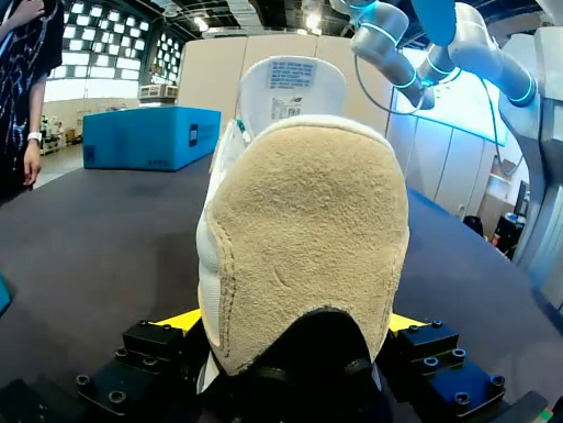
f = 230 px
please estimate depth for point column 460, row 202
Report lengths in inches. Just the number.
86.6
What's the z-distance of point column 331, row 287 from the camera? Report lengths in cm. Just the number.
6.1
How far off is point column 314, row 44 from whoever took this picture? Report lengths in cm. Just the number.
189.8
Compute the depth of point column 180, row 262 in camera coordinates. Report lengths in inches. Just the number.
7.3
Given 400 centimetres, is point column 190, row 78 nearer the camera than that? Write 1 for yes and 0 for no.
1
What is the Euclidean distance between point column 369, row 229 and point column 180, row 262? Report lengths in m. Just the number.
0.173
